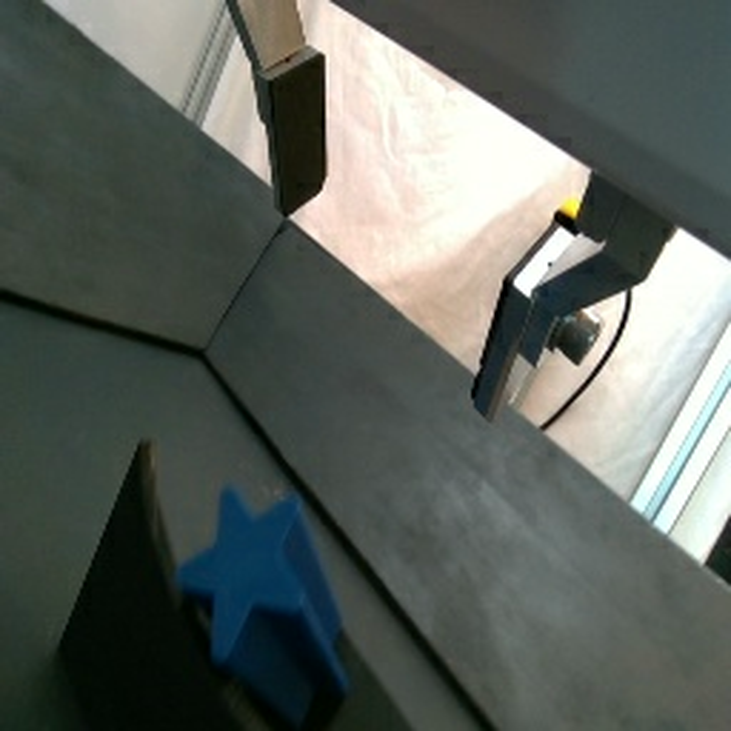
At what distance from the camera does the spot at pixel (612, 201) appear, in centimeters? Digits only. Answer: 9.1
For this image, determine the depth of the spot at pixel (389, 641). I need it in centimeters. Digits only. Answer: 31.9
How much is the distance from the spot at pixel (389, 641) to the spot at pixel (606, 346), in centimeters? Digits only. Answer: 37.2
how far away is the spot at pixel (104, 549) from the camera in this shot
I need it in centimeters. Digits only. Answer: 17.0
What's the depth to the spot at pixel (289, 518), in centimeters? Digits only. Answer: 14.8
